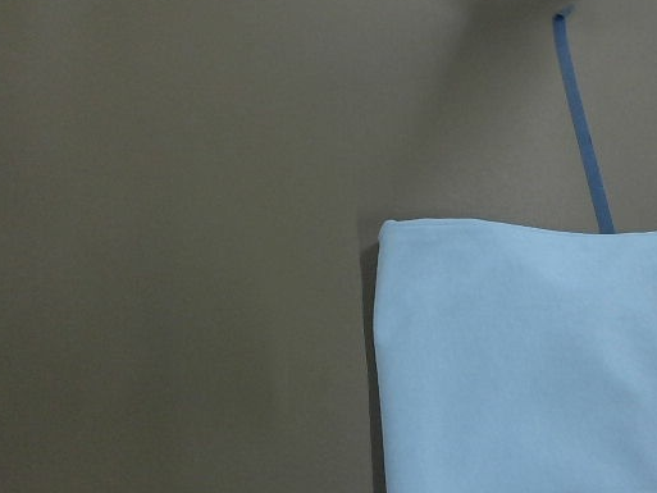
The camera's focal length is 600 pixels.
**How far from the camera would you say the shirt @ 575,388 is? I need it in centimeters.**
Roughly 30.3 cm

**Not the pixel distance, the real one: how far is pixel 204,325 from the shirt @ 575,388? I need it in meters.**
Roughly 0.192 m

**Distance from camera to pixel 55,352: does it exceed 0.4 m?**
No

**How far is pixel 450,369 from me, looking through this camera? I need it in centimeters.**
Roughly 29.7 cm

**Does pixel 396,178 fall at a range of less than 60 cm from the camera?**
Yes

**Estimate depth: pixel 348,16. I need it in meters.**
Roughly 0.388 m

